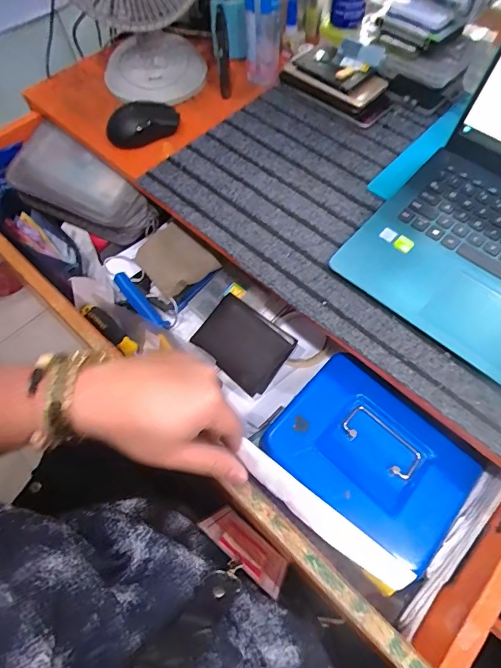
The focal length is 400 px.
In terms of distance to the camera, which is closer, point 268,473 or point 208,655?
point 208,655

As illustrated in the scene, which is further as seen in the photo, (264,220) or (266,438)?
(264,220)

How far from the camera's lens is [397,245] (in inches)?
17.28

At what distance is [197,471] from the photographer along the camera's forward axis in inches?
12.87

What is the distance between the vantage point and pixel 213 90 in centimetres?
60.9

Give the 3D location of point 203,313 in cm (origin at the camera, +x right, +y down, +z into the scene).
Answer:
(-7.1, -3.2, 60.7)

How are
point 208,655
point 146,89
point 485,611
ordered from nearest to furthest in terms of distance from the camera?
1. point 208,655
2. point 485,611
3. point 146,89

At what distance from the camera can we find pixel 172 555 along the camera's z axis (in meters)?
0.329

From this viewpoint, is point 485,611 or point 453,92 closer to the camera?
point 485,611

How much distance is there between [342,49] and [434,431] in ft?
1.750

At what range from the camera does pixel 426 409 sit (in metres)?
0.379

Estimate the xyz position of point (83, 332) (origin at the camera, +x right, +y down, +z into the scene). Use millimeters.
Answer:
(-189, -2, 455)

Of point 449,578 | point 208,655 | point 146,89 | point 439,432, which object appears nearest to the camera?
point 208,655

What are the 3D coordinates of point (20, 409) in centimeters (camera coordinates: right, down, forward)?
(-17.2, 5.6, 30.1)

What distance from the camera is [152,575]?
314 mm

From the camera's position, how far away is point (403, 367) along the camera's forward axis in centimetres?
39.0

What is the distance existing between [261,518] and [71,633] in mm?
153

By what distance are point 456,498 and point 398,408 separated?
10.1 cm

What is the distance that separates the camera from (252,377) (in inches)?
20.94

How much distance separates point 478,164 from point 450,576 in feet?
1.490

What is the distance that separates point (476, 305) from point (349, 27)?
0.473 m

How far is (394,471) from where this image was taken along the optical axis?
1.361 ft

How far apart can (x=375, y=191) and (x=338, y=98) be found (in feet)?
0.573
